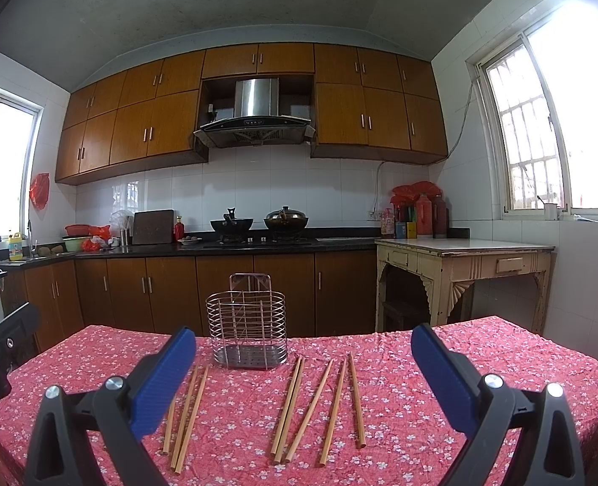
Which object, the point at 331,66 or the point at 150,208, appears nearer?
the point at 331,66

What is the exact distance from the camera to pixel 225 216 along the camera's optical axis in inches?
62.26

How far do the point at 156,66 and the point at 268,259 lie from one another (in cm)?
186.8

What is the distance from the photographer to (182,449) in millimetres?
200

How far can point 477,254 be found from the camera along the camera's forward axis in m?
0.771

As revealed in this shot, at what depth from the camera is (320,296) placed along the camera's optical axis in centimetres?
153.1

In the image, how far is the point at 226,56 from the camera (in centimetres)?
157.9

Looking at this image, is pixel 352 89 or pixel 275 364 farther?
pixel 352 89

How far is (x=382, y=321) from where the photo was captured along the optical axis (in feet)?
4.750

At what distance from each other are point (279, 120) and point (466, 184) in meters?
1.374

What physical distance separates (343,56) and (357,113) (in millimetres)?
544

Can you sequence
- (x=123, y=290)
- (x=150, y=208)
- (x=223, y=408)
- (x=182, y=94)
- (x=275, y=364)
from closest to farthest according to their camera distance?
(x=223, y=408) < (x=275, y=364) < (x=123, y=290) < (x=182, y=94) < (x=150, y=208)

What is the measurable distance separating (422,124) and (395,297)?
1329mm

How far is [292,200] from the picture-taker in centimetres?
202.2

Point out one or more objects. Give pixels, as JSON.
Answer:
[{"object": "holder", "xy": [247, 327]}]

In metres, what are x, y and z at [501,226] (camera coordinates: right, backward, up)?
(1.223, -1.222, 0.119)

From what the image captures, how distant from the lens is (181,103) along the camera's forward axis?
158.5 cm

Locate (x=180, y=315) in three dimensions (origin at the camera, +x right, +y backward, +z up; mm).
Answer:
(-757, -1486, -454)
